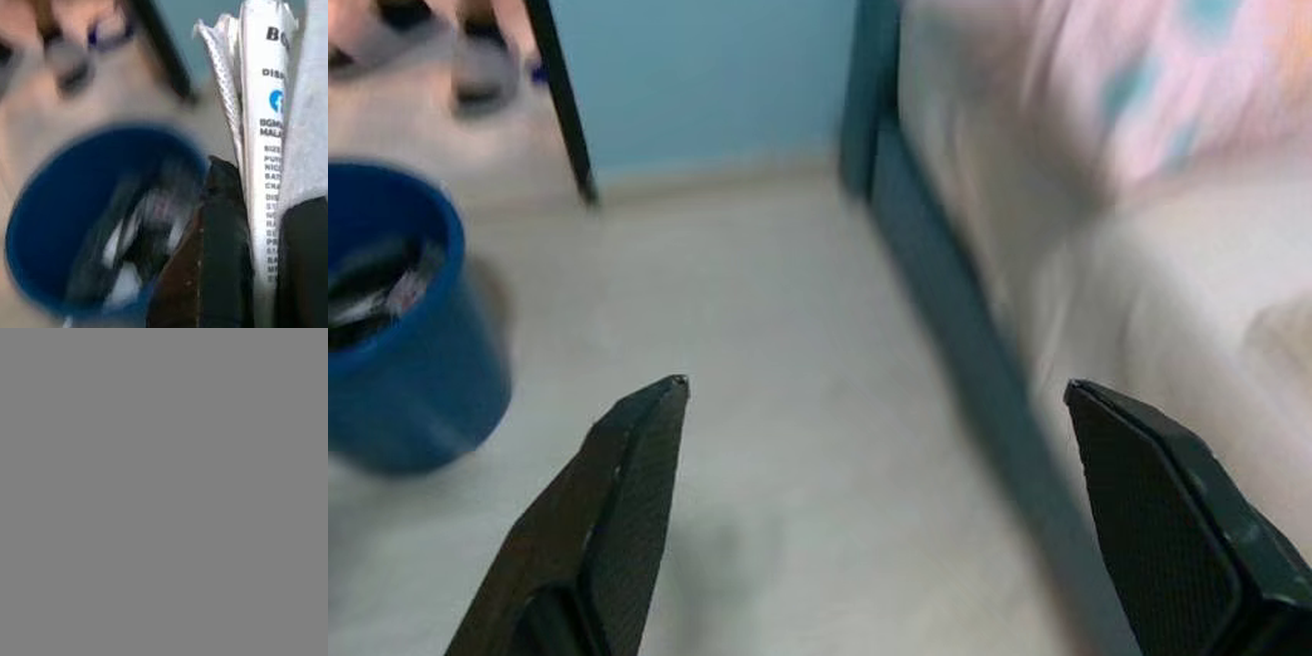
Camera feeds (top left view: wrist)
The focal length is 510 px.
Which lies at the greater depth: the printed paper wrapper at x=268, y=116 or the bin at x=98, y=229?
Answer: That's the bin.
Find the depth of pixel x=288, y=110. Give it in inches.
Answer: About 4 inches from the camera.
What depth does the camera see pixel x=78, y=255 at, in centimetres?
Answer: Maybe 76 centimetres.
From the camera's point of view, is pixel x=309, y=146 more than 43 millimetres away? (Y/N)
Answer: Y.
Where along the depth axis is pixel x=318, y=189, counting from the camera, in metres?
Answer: Its depth is about 0.08 metres.
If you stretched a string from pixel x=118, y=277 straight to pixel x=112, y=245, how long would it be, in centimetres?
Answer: About 5 centimetres.
